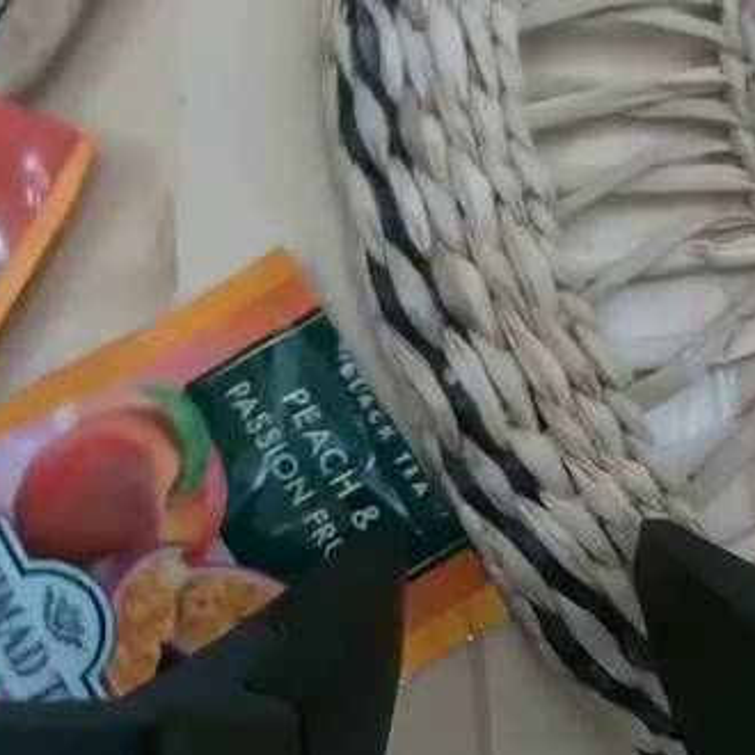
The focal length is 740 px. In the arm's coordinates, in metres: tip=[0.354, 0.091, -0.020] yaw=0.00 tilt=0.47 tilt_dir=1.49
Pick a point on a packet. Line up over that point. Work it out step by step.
Packet: pixel (65, 541)
Going straight down, the gripper lands at: (523, 541)
Offset right in the image ~ -0.063 m
Offset up in the image ~ 0.000 m
Image right, in the arm's axes = (cos(yaw), sin(yaw)) = (cos(0.00), sin(0.00)) = (1.000, 0.000)
Image up, in the arm's axes = (-sin(yaw), cos(yaw)) = (0.000, 1.000)
Move = offset right * image right + offset up * image up = -0.063 * (1.000, 0.000) + 0.000 * (0.000, 1.000) = (-0.063, 0.000) m
Target = tip + move = (0.354, 0.091) + (-0.063, 0.000) = (0.291, 0.091) m
Length of the move = sqrt((-0.063)**2 + 0.000**2) = 0.063 m
Lined up before moving (within 0.02 m)? 0.063 >= 0.02, so no
